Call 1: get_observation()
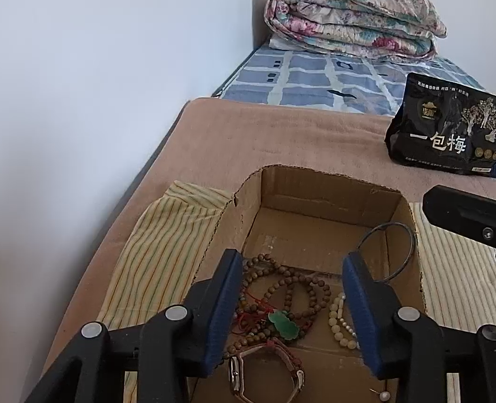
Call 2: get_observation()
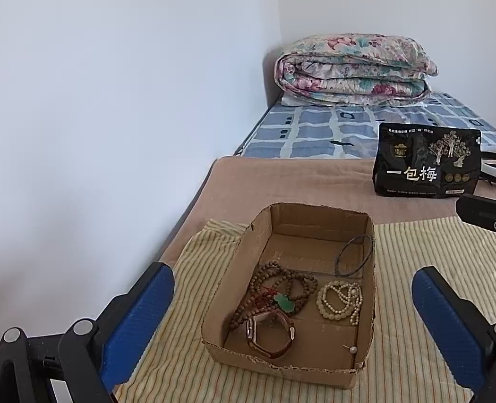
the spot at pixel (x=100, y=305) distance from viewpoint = 360 millimetres
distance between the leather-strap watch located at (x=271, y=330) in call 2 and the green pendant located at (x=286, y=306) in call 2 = 39 millimetres
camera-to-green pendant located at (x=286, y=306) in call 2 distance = 352 millimetres
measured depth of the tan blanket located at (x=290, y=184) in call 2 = 642 millimetres
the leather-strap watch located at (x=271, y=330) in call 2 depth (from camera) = 333 millimetres
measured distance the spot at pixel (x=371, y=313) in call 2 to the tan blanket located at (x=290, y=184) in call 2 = 404 millimetres
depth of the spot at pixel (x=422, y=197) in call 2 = 528 millimetres
